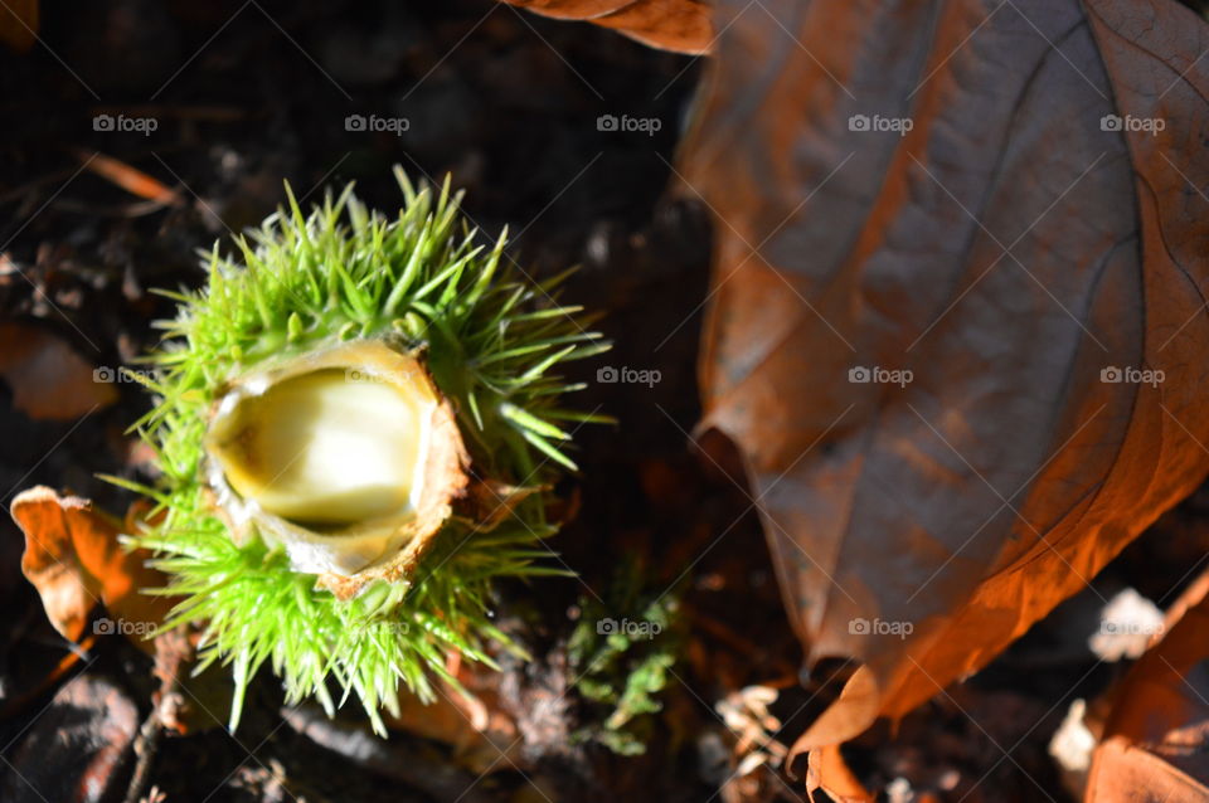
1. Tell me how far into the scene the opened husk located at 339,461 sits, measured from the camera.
The depth is 18 cm.
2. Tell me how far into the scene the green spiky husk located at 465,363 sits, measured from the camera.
The depth is 18 cm.
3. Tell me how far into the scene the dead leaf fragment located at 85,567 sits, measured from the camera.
The depth is 19 cm.
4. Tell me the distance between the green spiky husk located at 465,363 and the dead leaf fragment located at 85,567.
They're about 6 cm apart.
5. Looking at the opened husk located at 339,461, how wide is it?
Maybe 3 cm.
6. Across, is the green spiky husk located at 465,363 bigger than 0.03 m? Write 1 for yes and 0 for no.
1
